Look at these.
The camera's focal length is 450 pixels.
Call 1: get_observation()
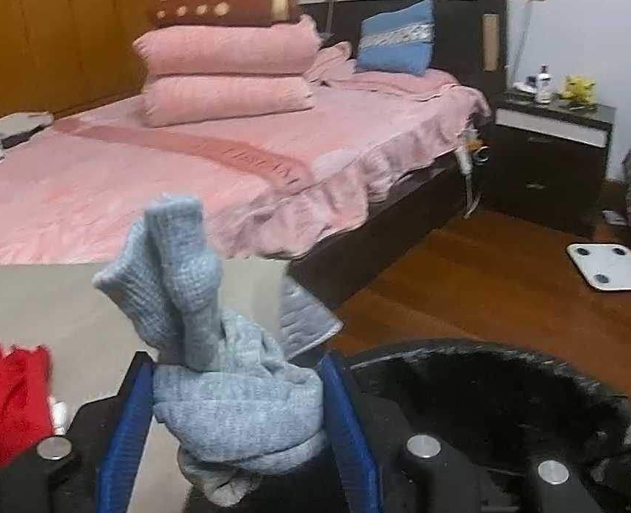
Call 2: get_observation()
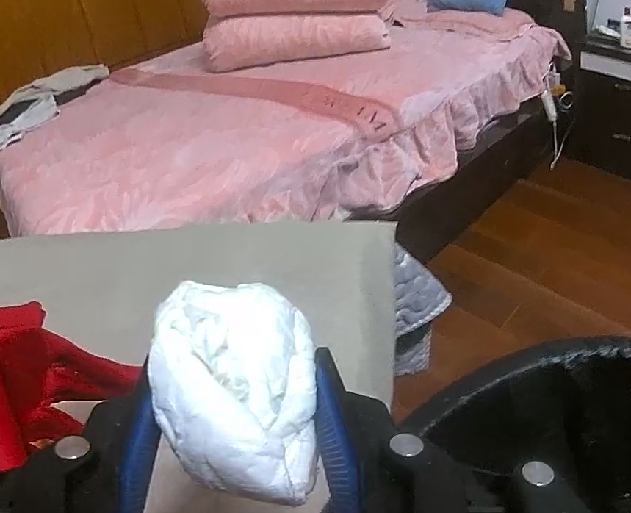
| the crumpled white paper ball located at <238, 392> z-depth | 95 millimetres |
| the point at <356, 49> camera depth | 1284 millimetres |
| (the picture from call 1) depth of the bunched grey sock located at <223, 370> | 105 millimetres |
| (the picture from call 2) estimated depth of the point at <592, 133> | 1425 millimetres |
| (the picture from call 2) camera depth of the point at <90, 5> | 2544 millimetres |
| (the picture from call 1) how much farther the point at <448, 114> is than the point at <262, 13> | 275 millimetres |
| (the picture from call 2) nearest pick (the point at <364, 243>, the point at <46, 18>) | The point at <364, 243> |
